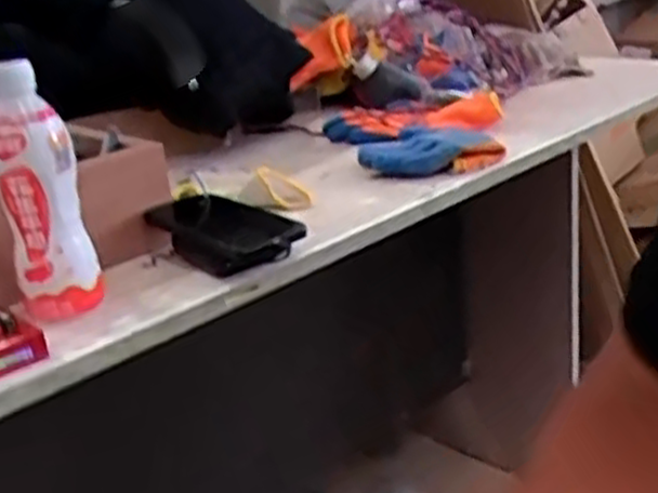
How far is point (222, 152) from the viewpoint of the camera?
44.73 inches

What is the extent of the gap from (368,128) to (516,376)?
71.8cm

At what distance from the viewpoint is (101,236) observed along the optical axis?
766mm

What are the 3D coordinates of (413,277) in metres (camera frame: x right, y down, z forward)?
(0.124, 0.045, 1.228)

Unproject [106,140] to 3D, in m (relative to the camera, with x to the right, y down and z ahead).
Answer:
(-0.226, -0.109, 0.870)

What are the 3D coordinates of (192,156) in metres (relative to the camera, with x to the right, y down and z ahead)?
(-0.183, -0.121, 1.135)

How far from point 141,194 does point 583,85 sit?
0.857m

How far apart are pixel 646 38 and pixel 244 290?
7.788 ft

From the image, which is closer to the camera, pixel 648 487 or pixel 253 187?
pixel 648 487

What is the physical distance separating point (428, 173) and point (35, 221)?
0.452 metres

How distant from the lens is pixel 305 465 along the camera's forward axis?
50.07 inches

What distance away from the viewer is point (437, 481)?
1.733m

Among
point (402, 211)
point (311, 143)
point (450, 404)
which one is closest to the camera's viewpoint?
point (402, 211)

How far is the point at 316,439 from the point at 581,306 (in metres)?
0.631

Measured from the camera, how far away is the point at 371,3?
1407 mm

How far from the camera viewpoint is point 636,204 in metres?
2.031

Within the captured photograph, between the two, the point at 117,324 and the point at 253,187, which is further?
the point at 253,187

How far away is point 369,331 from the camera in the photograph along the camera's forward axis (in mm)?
1213

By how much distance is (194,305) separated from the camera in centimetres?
70.1

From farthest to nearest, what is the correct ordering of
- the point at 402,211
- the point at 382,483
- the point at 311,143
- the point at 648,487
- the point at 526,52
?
the point at 382,483
the point at 526,52
the point at 311,143
the point at 402,211
the point at 648,487

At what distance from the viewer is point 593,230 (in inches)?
62.30

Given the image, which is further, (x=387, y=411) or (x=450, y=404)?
(x=450, y=404)

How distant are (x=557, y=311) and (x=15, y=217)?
3.805 ft
